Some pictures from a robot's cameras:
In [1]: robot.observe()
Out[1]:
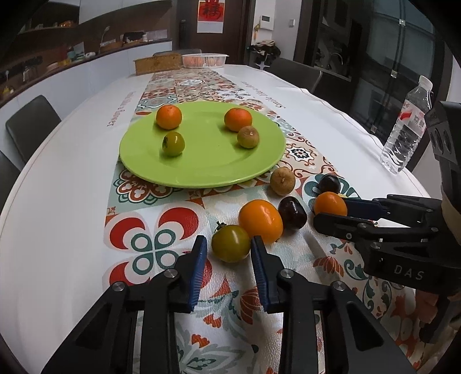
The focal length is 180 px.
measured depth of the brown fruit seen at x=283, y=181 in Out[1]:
0.161 metres
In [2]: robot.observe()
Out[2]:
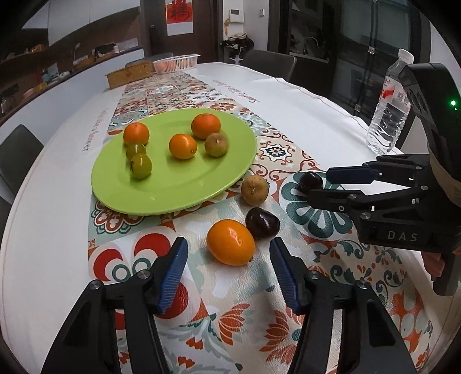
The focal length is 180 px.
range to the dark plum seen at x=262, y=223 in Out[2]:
0.129 metres
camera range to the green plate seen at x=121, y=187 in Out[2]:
0.170 metres
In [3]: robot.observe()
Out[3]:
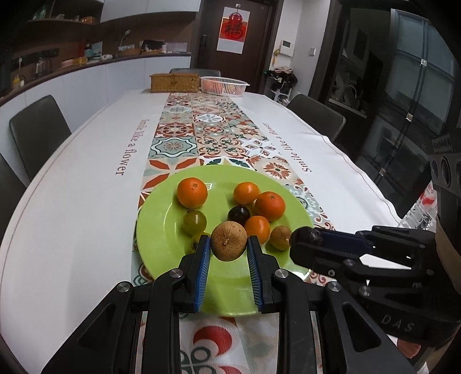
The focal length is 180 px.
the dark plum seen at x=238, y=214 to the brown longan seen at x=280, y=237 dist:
0.055 metres
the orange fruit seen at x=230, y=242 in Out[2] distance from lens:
0.117 metres
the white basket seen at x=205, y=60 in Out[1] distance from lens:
0.740 metres
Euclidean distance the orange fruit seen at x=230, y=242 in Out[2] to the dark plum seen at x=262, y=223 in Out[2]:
0.029 metres
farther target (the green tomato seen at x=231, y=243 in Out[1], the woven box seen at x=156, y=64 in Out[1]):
The woven box
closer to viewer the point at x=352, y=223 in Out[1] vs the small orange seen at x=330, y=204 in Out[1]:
The point at x=352, y=223 in Out[1]
